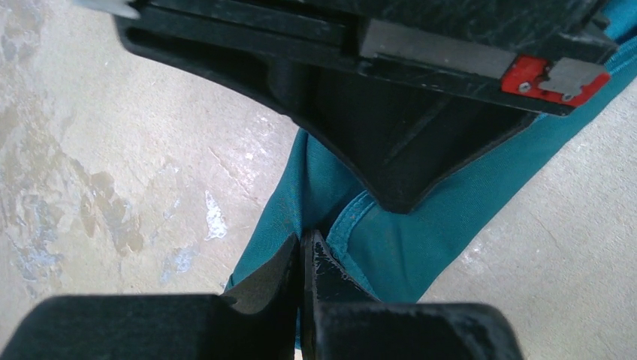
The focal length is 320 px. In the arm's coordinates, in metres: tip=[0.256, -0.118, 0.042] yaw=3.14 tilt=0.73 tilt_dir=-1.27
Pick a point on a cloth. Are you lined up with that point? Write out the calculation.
Cloth: pixel (394, 249)
Spot straight below the gripper: (314, 230)
Offset right in the picture ≈ 0.039 m
Offset up in the picture ≈ -0.011 m
Picture right, in the arm's axes = (cos(yaw), sin(yaw)) = (cos(3.14), sin(3.14)) = (-1.000, 0.002)
Picture up, in the arm's axes = (-sin(yaw), cos(yaw)) = (-0.002, -1.000)
Move = offset right · picture right + offset up · picture up = 0.039 · (-1.000, 0.002) + (-0.011) · (-0.002, -1.000) = (-0.039, 0.011) m
New position = tip + move = (0.256, -0.118) + (-0.039, 0.011) = (0.217, -0.107) m
Length of the move = √((-0.039)² + 0.011²) = 0.041 m
Lined up (within 0.02 m)? 0.041 ≥ 0.02, so no
